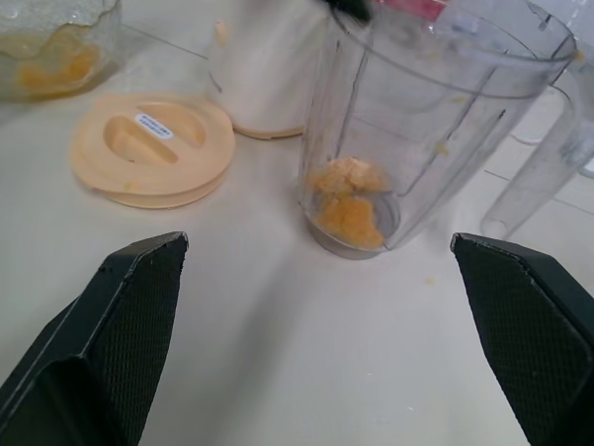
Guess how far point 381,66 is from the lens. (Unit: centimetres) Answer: About 17.6 centimetres from the camera.
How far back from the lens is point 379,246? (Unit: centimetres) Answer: 28.4 centimetres.
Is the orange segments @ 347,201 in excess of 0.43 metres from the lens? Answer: No
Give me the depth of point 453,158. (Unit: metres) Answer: Looks like 0.207 metres.
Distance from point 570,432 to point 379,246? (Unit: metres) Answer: About 0.224 metres apart.
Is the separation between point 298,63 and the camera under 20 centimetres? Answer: No
